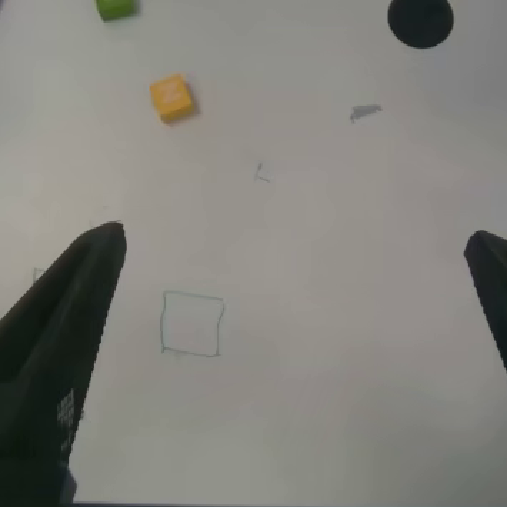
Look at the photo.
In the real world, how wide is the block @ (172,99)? 0.031 meters.
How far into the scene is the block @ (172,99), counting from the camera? 0.386 meters.
